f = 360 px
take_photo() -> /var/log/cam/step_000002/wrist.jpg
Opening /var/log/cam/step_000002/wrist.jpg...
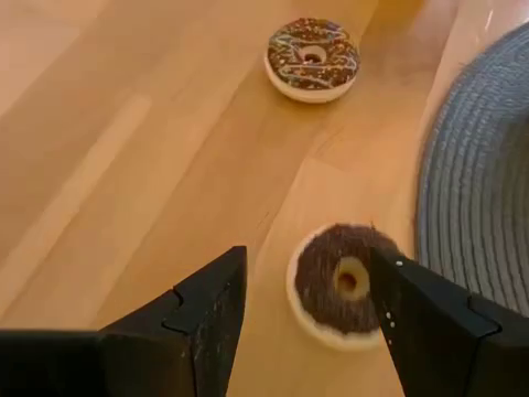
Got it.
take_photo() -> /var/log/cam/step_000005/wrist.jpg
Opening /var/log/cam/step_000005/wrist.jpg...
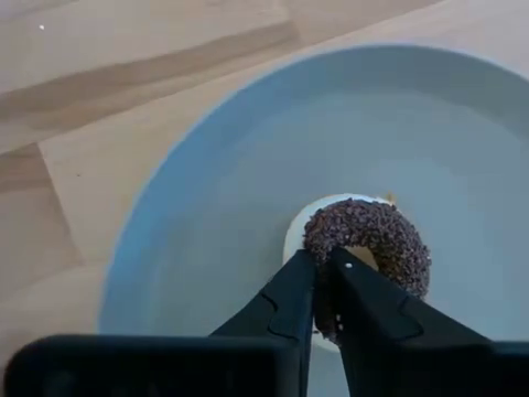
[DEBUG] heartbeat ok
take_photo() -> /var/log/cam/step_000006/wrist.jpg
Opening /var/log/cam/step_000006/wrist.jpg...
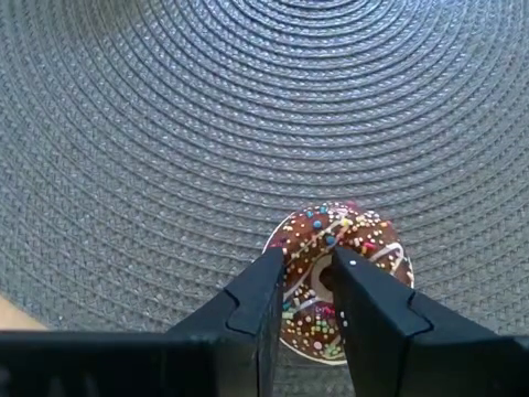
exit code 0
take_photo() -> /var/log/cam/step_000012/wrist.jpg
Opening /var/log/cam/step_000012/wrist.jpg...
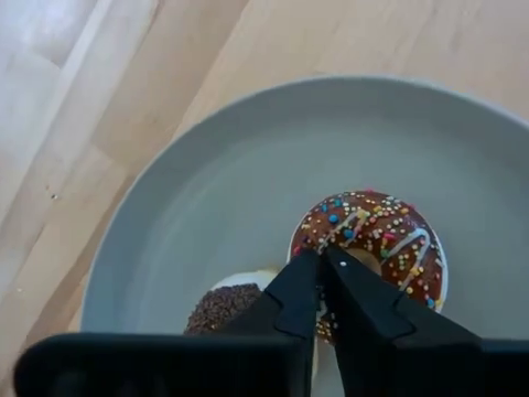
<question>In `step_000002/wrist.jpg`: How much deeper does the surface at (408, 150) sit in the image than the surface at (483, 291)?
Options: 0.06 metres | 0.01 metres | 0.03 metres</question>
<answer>0.03 metres</answer>
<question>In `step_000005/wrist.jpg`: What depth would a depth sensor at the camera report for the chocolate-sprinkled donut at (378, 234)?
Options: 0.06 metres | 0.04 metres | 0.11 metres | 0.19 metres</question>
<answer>0.11 metres</answer>
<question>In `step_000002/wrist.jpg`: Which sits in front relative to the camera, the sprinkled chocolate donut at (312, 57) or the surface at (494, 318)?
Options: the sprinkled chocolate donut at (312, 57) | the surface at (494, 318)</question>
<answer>the surface at (494, 318)</answer>
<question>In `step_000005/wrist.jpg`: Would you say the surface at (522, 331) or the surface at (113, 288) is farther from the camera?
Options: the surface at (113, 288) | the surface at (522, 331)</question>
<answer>the surface at (522, 331)</answer>
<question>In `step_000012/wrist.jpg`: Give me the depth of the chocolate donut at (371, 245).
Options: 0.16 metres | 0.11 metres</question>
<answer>0.11 metres</answer>
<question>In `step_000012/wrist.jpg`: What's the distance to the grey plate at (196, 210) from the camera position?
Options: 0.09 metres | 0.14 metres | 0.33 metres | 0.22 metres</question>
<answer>0.14 metres</answer>
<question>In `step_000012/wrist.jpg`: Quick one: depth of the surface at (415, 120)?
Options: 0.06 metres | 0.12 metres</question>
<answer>0.12 metres</answer>
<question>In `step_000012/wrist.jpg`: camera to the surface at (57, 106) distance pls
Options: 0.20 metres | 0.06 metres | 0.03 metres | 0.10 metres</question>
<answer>0.20 metres</answer>
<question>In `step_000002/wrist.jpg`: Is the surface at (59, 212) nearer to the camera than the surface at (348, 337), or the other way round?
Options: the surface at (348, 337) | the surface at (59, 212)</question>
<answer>the surface at (348, 337)</answer>
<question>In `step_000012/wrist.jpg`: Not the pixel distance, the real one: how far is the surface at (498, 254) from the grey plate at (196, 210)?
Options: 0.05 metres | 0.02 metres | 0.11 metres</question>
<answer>0.11 metres</answer>
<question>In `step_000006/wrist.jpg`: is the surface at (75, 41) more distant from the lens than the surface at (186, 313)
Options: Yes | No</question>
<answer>Yes</answer>
